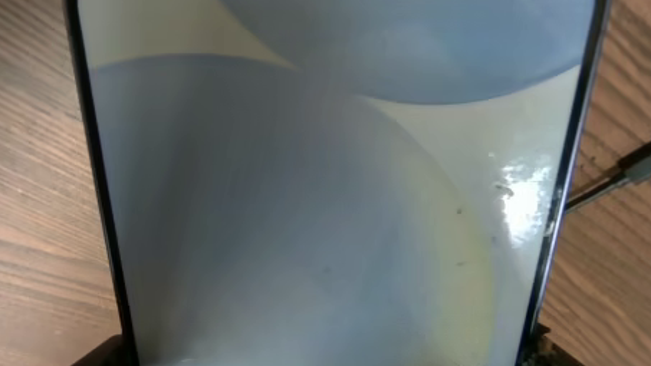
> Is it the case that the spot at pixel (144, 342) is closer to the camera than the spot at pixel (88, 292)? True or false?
true
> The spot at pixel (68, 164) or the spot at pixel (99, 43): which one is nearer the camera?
the spot at pixel (99, 43)
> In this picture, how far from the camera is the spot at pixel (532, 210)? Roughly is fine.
~74 millimeters
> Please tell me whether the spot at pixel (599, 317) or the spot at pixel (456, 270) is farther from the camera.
the spot at pixel (599, 317)
